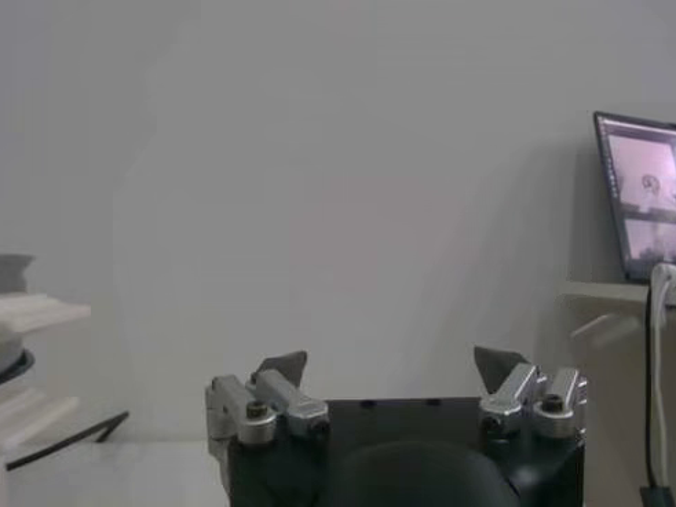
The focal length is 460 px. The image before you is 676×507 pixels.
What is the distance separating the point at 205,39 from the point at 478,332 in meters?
0.55

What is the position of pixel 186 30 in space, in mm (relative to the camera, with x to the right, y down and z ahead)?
(-193, -285, 605)

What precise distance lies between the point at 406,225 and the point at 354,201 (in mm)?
82

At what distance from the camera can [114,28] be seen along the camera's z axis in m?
0.59

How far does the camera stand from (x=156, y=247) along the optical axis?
1.945ft

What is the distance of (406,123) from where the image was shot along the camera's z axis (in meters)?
0.65

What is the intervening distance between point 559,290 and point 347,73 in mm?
434

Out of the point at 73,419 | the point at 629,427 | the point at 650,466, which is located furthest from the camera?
the point at 629,427

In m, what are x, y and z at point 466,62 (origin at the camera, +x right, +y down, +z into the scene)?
(0.193, -0.286, 0.668)

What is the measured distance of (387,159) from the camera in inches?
25.32

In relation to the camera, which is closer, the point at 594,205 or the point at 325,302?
the point at 325,302

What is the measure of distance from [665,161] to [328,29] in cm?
54.1

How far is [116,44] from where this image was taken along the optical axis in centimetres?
59.2

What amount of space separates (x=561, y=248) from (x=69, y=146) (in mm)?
691

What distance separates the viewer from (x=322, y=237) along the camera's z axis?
0.62 metres

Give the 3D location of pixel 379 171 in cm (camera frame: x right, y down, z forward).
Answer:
(6.0, -11.5, 64.1)

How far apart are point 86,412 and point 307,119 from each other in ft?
1.51

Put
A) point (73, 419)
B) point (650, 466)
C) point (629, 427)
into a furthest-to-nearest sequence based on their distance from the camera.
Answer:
point (629, 427), point (73, 419), point (650, 466)

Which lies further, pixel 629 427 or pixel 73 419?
pixel 629 427

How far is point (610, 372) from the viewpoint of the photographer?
650 millimetres

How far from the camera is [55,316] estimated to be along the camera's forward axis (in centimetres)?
27.4

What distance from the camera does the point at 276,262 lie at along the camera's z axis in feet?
2.01

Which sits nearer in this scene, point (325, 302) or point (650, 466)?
point (650, 466)
